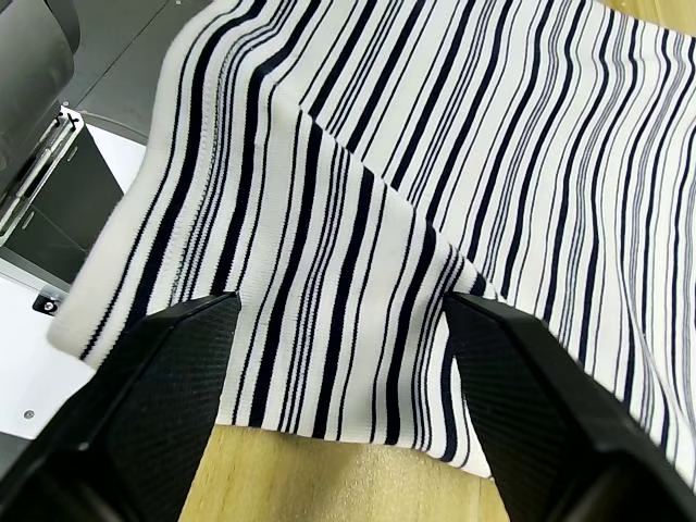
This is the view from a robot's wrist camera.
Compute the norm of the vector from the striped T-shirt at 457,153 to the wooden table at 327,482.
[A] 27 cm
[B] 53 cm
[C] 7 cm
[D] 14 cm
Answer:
D
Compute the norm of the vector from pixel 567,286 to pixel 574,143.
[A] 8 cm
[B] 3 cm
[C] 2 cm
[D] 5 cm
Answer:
A
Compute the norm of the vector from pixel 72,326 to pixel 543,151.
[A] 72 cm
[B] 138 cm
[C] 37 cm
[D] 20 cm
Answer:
D
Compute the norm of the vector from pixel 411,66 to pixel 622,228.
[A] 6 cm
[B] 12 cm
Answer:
B
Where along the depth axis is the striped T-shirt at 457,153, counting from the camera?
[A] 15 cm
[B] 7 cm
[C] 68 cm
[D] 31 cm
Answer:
A
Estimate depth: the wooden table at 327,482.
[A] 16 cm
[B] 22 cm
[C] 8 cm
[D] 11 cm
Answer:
D
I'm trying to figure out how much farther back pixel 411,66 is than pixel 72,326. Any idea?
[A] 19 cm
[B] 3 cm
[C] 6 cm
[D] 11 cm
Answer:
C
